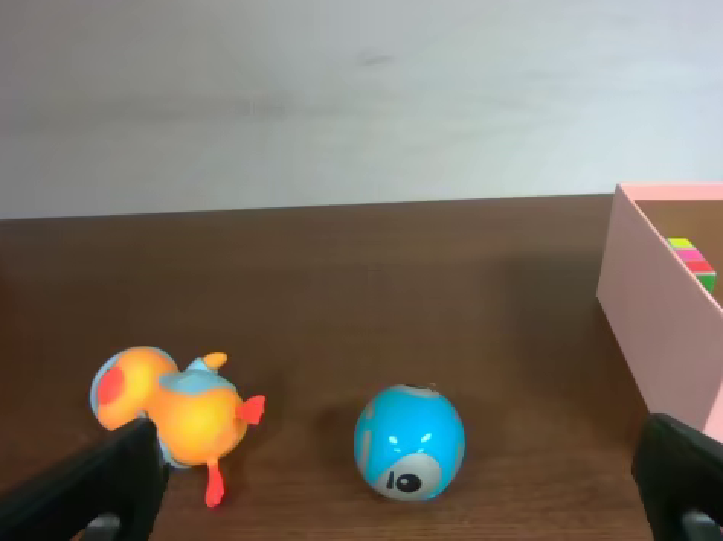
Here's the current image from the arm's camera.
**Suppose the picture is reflected across a vertical line. Would the orange toy seen at (x=194, y=406) then sit to the left or right of the ball seen at (x=408, y=427)?
A. right B. left**
A

**If this photo were printed on thin paper and viewed through the back against a light, would the orange toy seen at (x=194, y=406) appear to the right or left of the ball seen at (x=408, y=427)?
A. right B. left**
A

